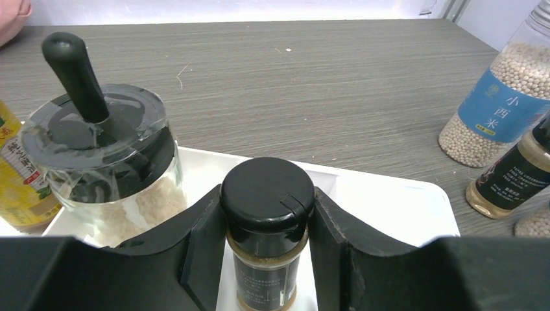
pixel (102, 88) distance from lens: 0.147 m
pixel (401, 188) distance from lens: 0.221 m
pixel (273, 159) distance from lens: 0.133 m
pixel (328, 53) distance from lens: 0.435 m
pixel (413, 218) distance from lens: 0.240 m
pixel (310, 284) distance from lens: 0.198 m
